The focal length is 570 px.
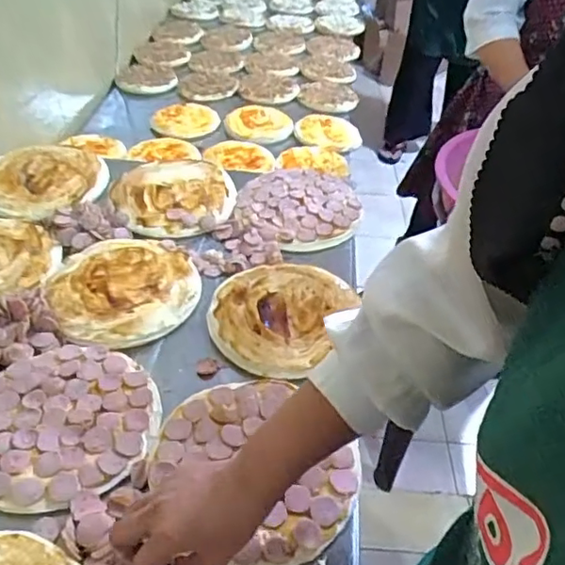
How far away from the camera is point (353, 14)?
2102 mm

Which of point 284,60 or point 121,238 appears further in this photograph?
point 284,60

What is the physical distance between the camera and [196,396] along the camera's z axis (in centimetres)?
62.3

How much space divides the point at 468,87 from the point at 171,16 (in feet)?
3.853

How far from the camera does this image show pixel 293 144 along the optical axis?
1.292 meters

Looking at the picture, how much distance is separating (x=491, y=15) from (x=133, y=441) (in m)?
1.035

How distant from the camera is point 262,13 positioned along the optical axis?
7.071 feet

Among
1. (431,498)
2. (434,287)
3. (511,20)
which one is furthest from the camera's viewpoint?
(431,498)

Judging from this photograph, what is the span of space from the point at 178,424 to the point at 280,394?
0.381 feet

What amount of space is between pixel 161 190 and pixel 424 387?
2.103ft

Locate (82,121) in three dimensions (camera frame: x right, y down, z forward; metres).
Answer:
(-0.453, -0.365, 1.292)

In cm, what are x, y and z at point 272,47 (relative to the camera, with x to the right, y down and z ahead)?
(-3.1, -72.9, 177.3)

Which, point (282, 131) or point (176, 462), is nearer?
point (176, 462)

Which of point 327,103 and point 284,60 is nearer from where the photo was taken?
point 327,103

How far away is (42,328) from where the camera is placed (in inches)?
27.74

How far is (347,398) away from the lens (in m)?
0.421

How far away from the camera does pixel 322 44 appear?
1.810 metres

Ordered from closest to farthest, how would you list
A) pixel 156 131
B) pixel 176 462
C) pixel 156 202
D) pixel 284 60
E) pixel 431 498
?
1. pixel 176 462
2. pixel 156 202
3. pixel 156 131
4. pixel 431 498
5. pixel 284 60

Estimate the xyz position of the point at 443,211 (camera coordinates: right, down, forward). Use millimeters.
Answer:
(325, -143, 1148)

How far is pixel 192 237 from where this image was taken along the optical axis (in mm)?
880

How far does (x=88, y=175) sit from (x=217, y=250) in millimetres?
289

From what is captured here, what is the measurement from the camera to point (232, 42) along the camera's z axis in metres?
1.828

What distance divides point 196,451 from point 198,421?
0.126 feet
